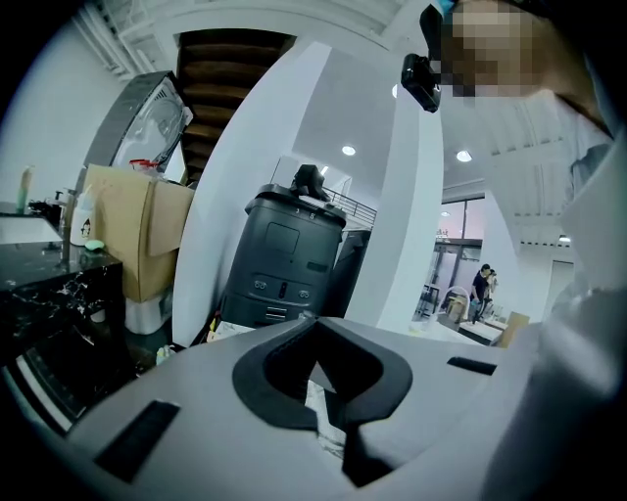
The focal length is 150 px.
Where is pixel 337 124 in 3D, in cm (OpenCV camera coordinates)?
(80.2, -432.2, 431.1)

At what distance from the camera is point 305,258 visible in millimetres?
761

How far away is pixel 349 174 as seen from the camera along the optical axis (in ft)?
21.294

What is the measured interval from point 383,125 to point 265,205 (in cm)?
581.1

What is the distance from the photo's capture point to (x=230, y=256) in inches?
43.01

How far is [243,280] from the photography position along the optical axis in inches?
27.08

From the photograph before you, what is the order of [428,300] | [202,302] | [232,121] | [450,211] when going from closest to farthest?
[232,121] → [202,302] → [428,300] → [450,211]

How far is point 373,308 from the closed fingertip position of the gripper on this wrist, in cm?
57.3

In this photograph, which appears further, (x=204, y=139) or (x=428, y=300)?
(x=428, y=300)

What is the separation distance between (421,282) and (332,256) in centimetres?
47.6

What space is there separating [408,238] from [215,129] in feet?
7.859

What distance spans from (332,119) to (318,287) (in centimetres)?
572.7

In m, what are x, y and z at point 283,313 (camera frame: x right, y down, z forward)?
(-0.164, 0.353, 0.739)

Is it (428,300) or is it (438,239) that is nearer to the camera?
(428,300)

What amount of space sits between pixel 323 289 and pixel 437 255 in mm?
6642

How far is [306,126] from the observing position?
178.31 inches

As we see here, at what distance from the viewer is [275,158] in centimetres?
162.3

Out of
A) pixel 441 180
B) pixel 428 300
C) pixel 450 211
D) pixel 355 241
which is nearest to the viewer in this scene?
pixel 441 180

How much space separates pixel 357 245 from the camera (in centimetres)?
107.6

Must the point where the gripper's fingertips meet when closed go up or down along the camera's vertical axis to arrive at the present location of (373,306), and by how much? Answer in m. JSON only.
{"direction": "down", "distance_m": 0.203}

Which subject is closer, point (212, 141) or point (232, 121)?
point (232, 121)

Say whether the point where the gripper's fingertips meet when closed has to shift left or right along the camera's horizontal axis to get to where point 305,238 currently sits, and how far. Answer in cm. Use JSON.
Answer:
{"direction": "left", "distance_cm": 5.6}

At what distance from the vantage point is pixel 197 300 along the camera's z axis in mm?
635

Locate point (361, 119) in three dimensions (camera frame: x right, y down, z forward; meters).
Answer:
(1.562, -4.313, 3.969)

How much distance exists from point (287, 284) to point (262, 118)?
3.159 ft

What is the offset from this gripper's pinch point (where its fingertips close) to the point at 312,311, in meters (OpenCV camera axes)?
(-0.023, 0.312, 0.689)

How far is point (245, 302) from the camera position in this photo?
684mm
